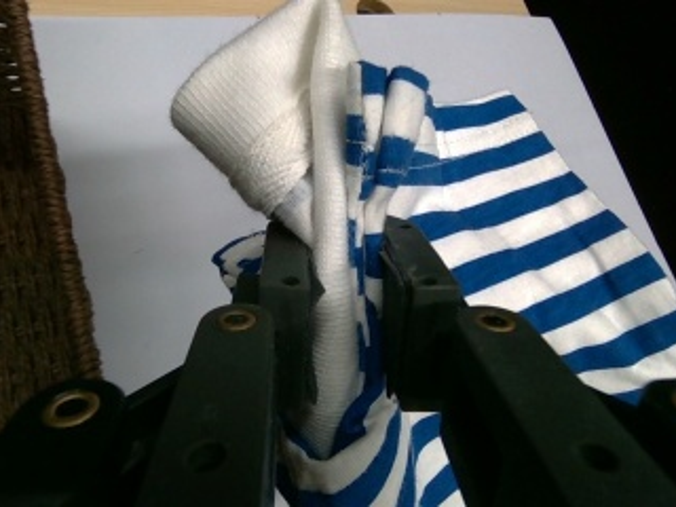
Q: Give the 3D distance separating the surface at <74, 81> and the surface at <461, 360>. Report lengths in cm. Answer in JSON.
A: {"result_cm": 31.4}
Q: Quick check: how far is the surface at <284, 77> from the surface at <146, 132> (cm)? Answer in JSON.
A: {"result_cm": 23.8}
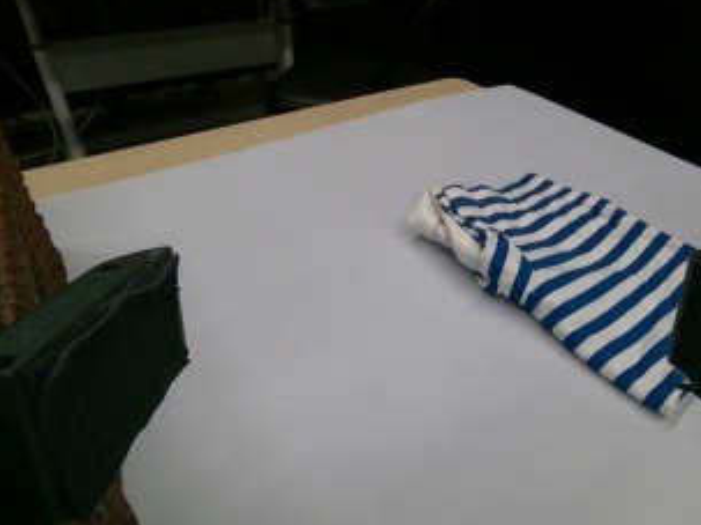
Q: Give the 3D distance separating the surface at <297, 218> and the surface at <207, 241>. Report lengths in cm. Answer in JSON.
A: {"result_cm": 7.3}
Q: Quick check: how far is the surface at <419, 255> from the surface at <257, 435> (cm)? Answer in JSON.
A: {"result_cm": 18.2}
